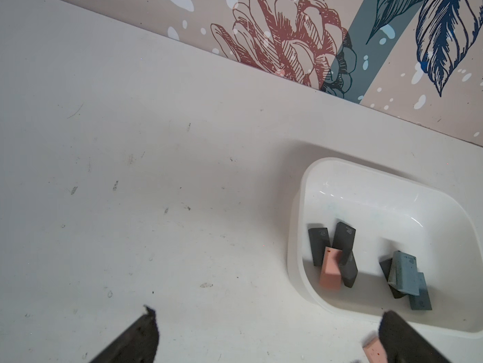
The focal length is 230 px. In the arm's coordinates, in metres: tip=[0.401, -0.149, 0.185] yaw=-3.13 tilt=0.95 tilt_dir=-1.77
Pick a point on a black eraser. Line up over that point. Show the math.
Black eraser: at (318, 233)
Spot straight below the gripper: (220, 315)
Gap right in the picture ≈ 0.117 m
Gap up in the picture ≈ 0.087 m
Picture right, in the arm's axes = (cos(yaw), sin(yaw)) = (cos(-3.13), sin(-3.13)) = (-1.000, -0.012)
Picture up, in the arm's axes = (-sin(yaw), cos(yaw)) = (0.012, -1.000)
Move = gap right * picture right + gap up * picture up = 0.117 * (-1.000, -0.012) + 0.087 * (0.012, -1.000) = (-0.116, -0.088) m
Goal = tip + move = (0.401, -0.149) + (-0.116, -0.088) = (0.285, -0.237) m
Distance to move = sqrt((-0.116)^2 + (-0.088)^2) = 0.146 m
Already lined up (within 0.02 m)? 0.146 >= 0.02, so no
